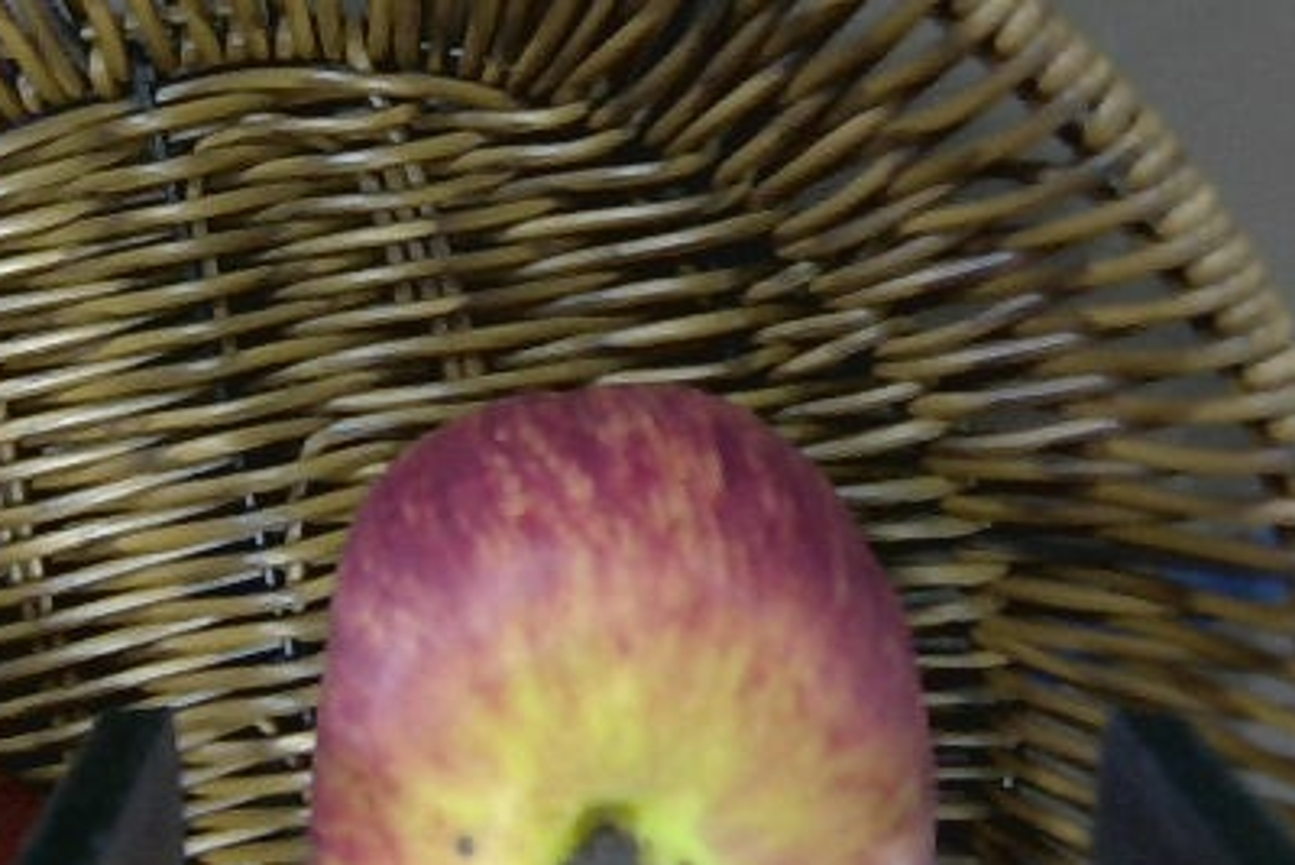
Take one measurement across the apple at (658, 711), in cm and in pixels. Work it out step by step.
Real span ≈ 5.7 cm
Endpoints: (318, 711), (924, 711)
Span in pixels = 924 - 318 = 606 px
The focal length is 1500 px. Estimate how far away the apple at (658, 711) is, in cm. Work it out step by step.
Depth = focal length · real span / span in pixels = 1500 · 5.7 / 606 = 14.1 cm
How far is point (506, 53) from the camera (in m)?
0.184
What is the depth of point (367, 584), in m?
0.145
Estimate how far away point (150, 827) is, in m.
0.136
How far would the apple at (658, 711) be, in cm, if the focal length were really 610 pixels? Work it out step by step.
Depth = focal length · real span / span in pixels = 610 · 5.7 / 606 = 5.7 cm
